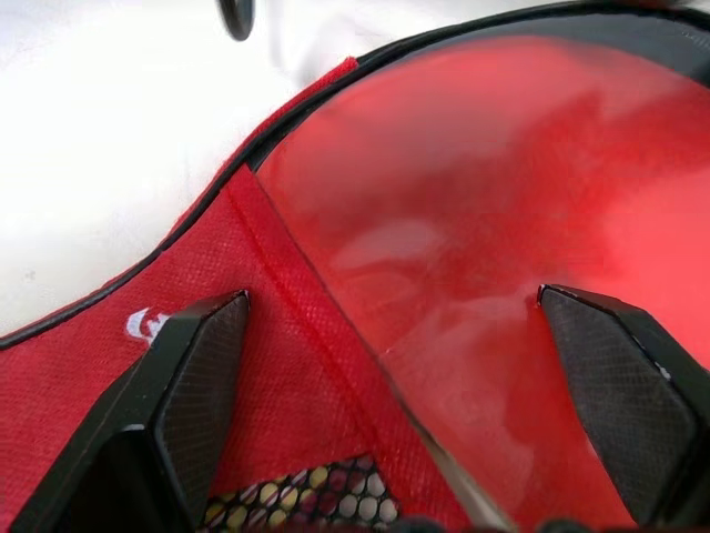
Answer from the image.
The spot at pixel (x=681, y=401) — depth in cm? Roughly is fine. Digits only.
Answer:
6
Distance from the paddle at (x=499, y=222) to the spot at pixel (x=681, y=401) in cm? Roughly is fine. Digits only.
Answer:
6
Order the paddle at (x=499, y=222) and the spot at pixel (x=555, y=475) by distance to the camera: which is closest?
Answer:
spot at pixel (x=555, y=475)
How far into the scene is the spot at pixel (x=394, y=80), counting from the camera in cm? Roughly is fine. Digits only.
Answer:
13
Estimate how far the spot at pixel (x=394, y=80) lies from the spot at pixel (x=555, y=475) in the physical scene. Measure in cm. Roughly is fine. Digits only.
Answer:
11
